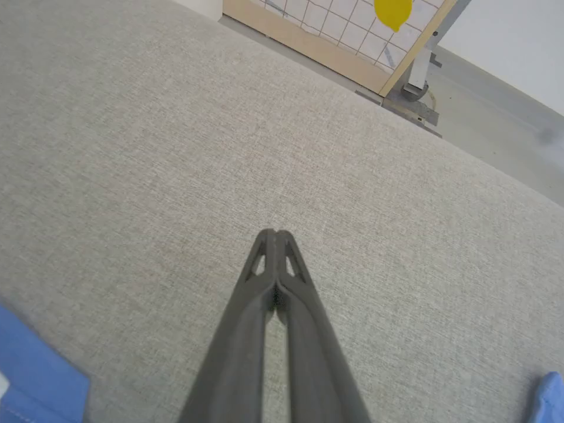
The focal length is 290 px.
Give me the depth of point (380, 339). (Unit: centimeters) 16.4
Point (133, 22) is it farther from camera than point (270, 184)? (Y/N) Y.
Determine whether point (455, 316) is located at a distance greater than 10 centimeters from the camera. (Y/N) Y.
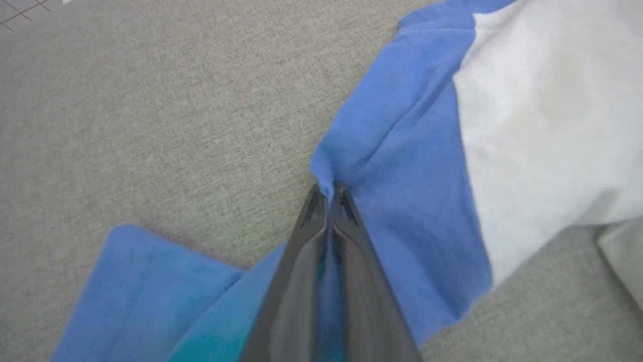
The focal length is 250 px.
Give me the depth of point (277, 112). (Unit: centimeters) 11.5
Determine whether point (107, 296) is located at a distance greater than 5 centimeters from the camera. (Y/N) Y.
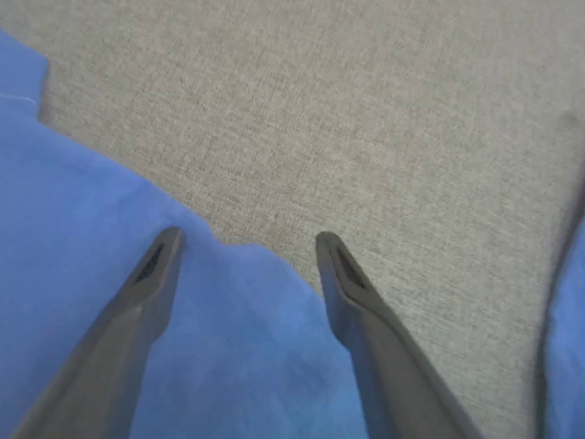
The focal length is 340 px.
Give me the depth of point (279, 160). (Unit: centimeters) 12.5
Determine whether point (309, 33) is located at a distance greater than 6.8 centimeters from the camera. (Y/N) Y.
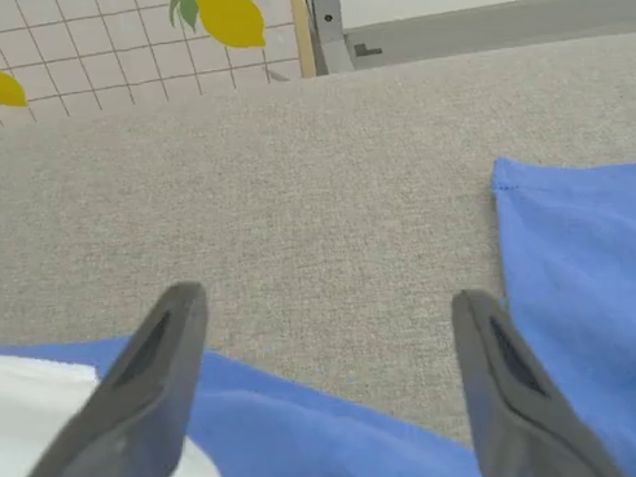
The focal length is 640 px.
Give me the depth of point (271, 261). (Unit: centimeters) 26.0
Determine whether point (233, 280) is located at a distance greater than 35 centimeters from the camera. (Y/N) N.
